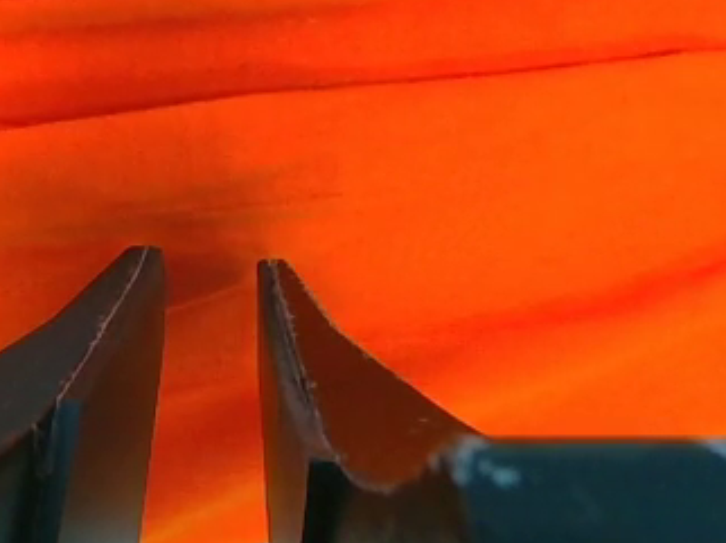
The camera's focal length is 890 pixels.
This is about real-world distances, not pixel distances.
**Question:** Point (576, 208) and point (183, 343): distance? No need to be exact.
**Answer:** ~8 cm

**Question:** Camera-to-point (204, 379) range? No need to be exact.
**Answer:** ~17 cm

**Question:** Compute the depth of point (598, 239) in camera coordinates. No need to be exact.
**Answer:** ~19 cm

